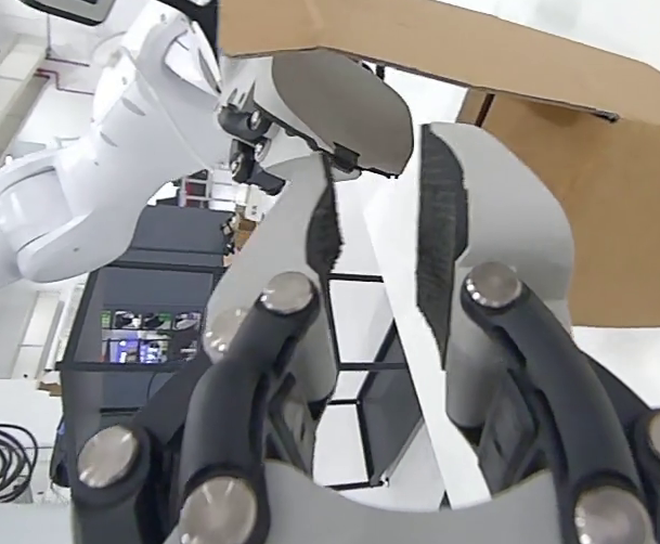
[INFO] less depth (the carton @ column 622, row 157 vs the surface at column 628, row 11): carton @ column 622, row 157
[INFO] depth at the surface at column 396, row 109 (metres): 0.19
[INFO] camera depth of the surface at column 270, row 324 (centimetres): 8
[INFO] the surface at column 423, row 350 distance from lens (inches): 16
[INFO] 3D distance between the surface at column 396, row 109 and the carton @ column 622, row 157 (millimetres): 93
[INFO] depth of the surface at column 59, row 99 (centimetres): 578
